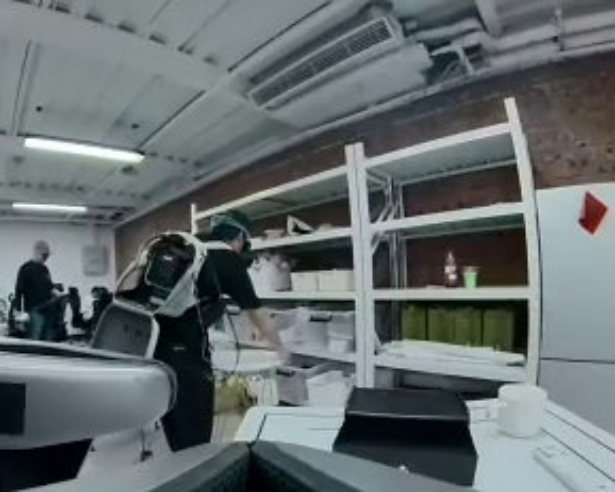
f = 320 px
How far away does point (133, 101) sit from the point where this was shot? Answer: Its depth is about 281.0 centimetres.
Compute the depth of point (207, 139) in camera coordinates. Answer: It's about 394.3 centimetres away.
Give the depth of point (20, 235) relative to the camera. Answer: Somewhere near 438.0 centimetres.
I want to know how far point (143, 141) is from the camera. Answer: That's 367.4 centimetres.
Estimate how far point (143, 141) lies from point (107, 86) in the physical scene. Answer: Looks like 122.8 centimetres.
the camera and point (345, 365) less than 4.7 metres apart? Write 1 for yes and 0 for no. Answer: 1
